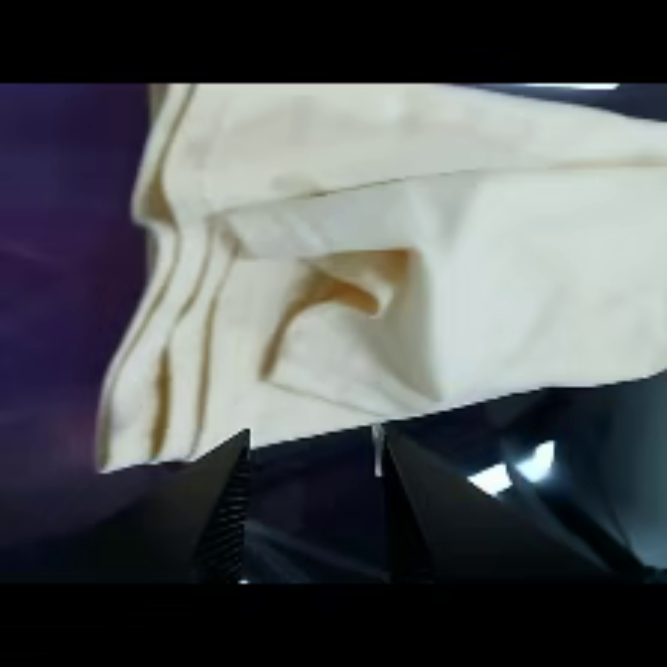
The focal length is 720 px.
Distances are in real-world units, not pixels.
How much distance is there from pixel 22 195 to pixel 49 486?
0.103 metres

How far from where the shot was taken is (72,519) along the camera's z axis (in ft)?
0.872

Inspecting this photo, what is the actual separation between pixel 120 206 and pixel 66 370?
0.060 m

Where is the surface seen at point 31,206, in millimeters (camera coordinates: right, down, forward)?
(-89, -44, 228)

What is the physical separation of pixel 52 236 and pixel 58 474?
0.086 m

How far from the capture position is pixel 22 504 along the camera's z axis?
25.3 cm

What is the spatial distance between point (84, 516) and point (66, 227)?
108 millimetres

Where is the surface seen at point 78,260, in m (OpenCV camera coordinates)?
(-0.078, -0.029, 0.241)

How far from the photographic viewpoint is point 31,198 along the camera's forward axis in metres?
0.227

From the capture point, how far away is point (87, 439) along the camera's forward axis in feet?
0.855

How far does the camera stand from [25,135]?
221 millimetres

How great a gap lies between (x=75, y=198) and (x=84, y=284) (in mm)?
29

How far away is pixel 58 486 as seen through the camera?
0.849 feet

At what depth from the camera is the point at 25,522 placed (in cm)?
25.5

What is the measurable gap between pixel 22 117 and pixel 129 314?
7.4 cm

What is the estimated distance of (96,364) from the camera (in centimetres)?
25.5

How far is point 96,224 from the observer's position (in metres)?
0.241

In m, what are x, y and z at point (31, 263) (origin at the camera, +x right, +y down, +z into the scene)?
(-0.091, -0.027, 0.233)
